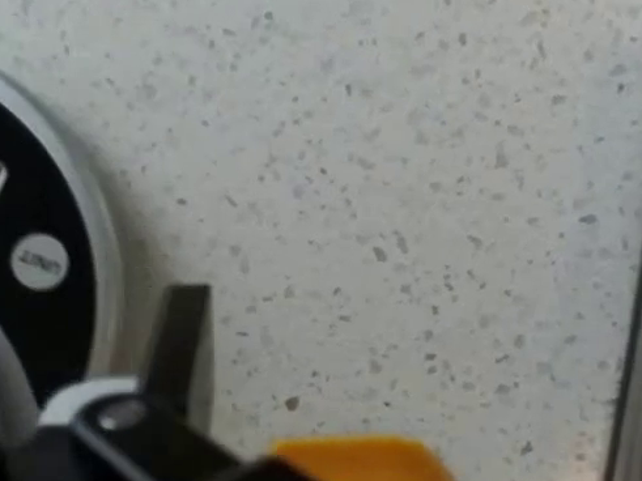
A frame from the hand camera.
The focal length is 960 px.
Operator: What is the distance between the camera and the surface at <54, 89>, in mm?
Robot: 280
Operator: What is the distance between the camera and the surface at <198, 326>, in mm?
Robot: 143
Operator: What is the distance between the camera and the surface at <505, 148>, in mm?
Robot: 289
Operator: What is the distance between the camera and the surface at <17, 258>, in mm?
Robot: 260
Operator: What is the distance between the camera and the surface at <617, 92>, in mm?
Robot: 290
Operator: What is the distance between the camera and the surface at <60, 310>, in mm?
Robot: 262
